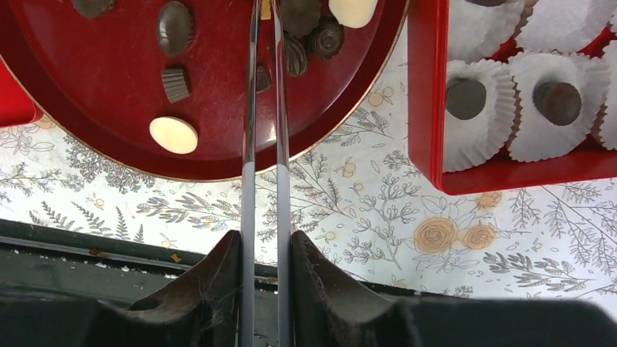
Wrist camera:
**Question:** Check the distance from my fingertips to the red plate located at <84, 63>. Measure in centimeters. A rough figure will do.
**Answer:** 23 cm.

**Question:** The dark chocolate located at <556, 95> is on the left or the right of the end effector?
**Answer:** Right.

**Question:** How far are the gripper fingertips from the red box located at <589, 163> in centimeters? A rough figure will do.
**Answer:** 27 cm.

**Question:** the depth at the dark chocolate located at <556, 95> in centimeters? A rough figure will do.
**Answer:** 26 cm.

